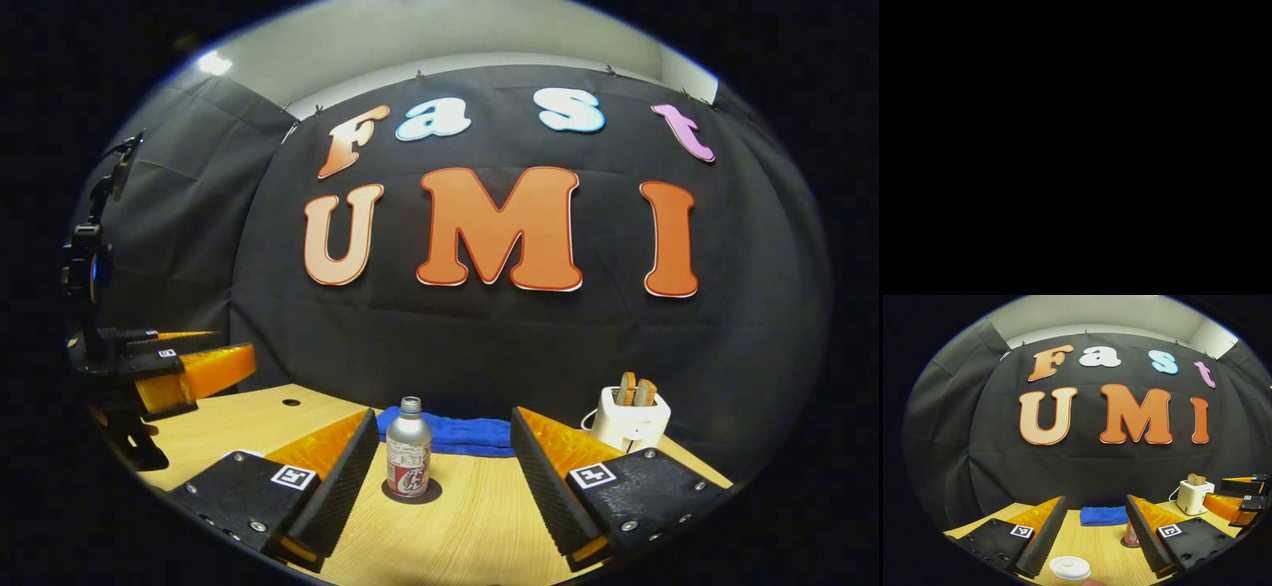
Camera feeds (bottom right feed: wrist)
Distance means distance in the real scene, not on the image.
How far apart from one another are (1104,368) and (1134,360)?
8.76 inches

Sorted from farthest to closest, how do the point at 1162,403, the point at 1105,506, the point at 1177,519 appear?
the point at 1105,506 → the point at 1162,403 → the point at 1177,519

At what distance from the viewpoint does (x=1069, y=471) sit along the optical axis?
0.604 m

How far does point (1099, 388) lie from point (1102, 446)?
12.99 inches

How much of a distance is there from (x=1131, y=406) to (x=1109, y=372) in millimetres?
272

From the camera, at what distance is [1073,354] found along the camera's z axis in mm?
657

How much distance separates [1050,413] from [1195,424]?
781 millimetres

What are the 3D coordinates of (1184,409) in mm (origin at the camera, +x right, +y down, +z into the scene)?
(553, -196, 493)

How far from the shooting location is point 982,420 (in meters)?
0.613

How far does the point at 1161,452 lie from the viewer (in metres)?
0.513

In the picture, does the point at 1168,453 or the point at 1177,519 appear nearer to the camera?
the point at 1177,519

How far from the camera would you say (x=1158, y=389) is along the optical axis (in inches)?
20.53

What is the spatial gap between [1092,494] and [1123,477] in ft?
0.596

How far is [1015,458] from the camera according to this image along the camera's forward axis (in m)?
0.626

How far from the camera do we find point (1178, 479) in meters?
0.503

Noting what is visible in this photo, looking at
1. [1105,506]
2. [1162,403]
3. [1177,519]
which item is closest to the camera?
[1177,519]

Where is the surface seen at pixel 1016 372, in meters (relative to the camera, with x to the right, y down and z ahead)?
(-0.423, -0.513, 0.694)

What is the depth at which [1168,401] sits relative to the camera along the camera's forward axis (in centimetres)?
50.9

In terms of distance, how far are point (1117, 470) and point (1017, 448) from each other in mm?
515

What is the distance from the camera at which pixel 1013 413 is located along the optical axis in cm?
65.1

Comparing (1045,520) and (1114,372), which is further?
(1114,372)

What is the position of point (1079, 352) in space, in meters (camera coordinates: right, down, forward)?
(-0.008, -0.643, 0.655)
